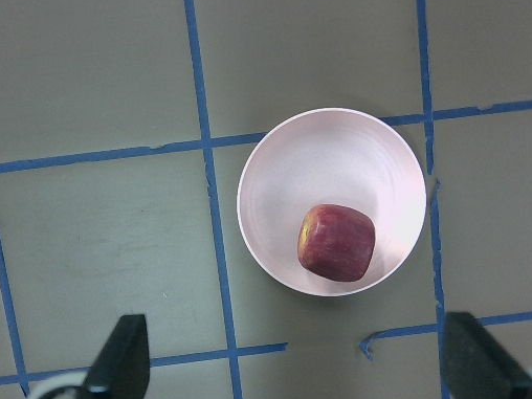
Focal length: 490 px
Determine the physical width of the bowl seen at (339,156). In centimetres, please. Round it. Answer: Around 19 centimetres across.
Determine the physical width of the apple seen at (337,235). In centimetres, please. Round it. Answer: Around 7 centimetres across.
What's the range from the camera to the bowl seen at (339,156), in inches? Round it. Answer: The camera is 20 inches from the bowl seen at (339,156).
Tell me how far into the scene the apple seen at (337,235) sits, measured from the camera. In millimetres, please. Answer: I'd say 458 millimetres.
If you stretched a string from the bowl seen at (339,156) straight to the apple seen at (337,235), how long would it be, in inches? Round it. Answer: It comes to 4 inches.
